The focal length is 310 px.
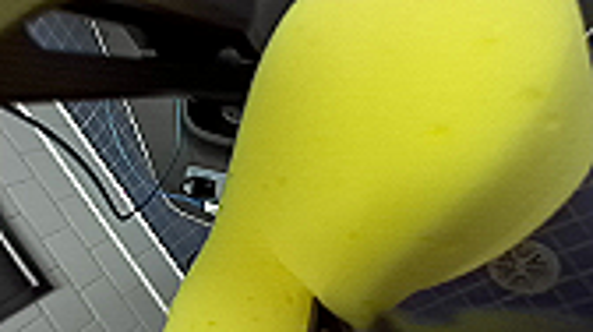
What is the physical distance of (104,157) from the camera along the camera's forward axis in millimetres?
986

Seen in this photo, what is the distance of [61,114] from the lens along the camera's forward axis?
0.965 m

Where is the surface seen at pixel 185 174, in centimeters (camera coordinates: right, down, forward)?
(-15.2, 0.9, 45.7)

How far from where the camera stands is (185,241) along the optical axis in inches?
37.21

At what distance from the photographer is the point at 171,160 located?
18.06 inches

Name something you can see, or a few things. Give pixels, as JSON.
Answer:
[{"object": "sponge", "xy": [397, 150]}]

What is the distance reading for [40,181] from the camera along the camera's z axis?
86.7 centimetres

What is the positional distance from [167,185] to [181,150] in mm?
70

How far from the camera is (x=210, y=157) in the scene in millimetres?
428

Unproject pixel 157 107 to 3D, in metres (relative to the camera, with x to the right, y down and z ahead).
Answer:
(-0.191, -0.089, 0.448)

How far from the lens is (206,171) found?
434 mm

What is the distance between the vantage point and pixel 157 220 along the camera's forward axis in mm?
961
